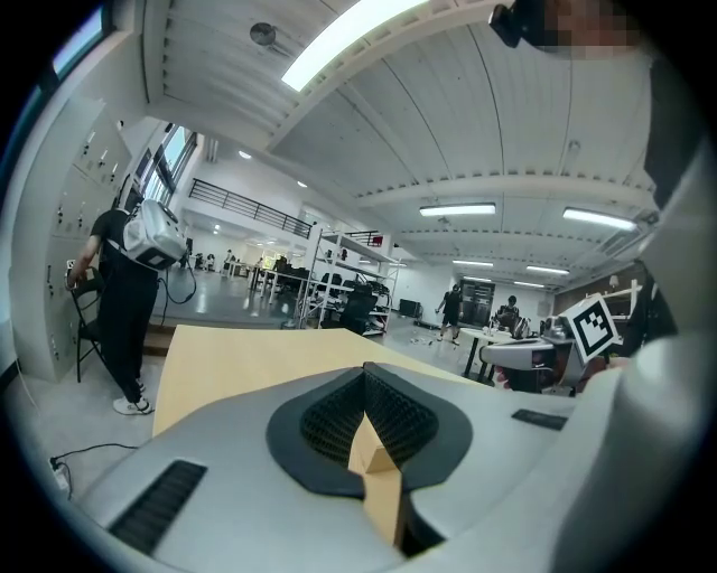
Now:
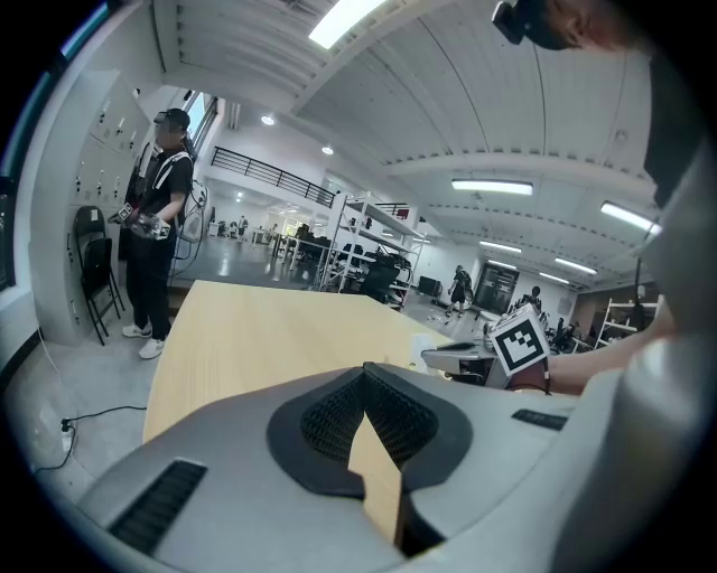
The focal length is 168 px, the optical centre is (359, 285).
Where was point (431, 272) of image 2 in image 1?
[410, 294]
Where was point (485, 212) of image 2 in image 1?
[454, 233]
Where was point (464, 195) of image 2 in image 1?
[432, 220]
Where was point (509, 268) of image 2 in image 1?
[484, 281]
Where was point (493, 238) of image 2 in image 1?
[465, 256]
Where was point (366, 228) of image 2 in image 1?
[342, 260]
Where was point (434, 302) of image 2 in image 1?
[416, 324]
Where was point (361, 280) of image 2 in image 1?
[340, 310]
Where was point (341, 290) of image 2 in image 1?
[321, 322]
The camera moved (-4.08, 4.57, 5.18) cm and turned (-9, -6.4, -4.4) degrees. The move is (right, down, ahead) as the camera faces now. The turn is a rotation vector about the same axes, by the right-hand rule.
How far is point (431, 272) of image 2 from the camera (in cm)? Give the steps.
In image 1: (410, 294)
Lens distortion: small
Corrected for the turn = (410, 294) rotated by (9, 6.4, 4.4) degrees = (432, 272)
Shift in x = 432 - 431 = 1 px, too small to triangulate
Depth: about 525.9 cm
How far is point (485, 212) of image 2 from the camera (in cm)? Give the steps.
In image 1: (454, 233)
Lens distortion: too large to triangulate
Depth: about 302.0 cm
